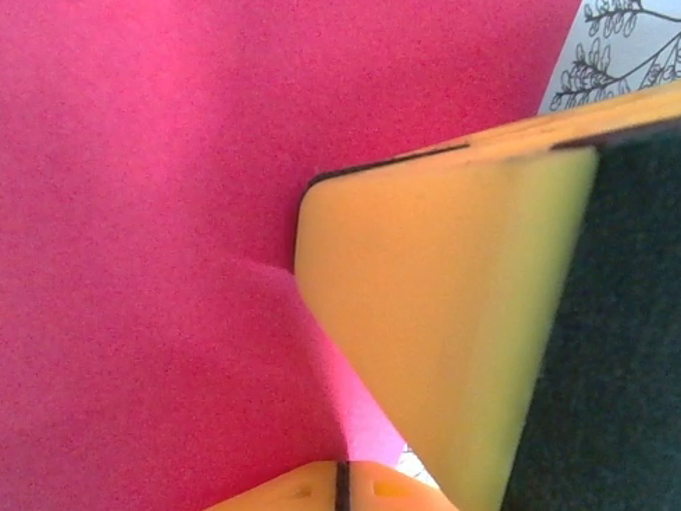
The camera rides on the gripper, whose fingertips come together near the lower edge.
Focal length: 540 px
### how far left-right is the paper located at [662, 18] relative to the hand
59 millimeters right or so.

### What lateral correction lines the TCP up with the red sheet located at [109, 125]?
Maybe 25 millimeters left.

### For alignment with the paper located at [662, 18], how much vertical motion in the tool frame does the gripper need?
74 millimeters up in the wrist view.

